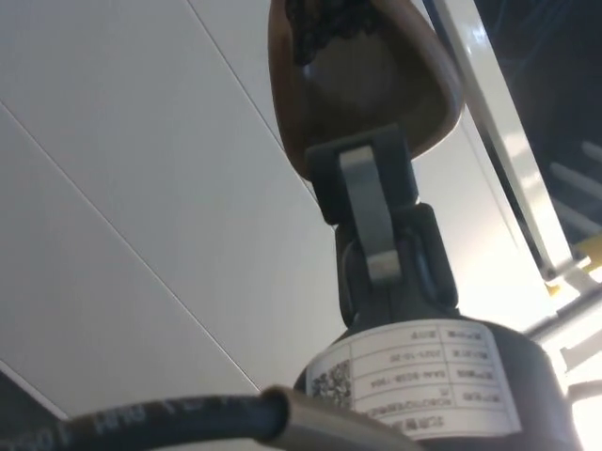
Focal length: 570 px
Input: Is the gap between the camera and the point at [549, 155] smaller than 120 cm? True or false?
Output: False.
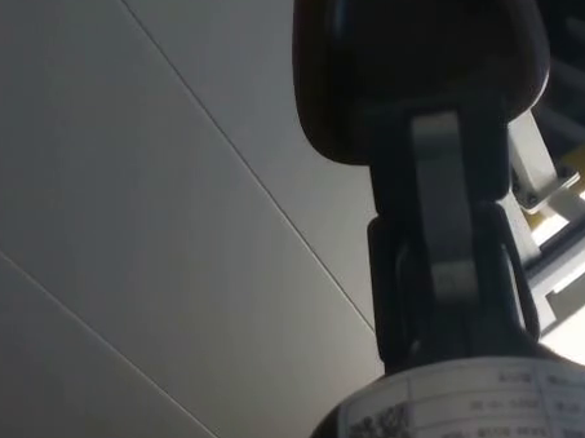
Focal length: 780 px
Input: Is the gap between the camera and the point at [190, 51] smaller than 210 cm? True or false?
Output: True.
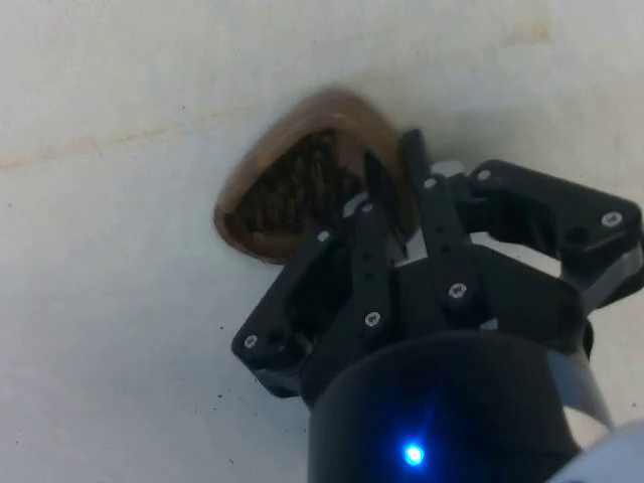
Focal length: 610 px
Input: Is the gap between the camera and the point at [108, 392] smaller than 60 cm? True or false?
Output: True.
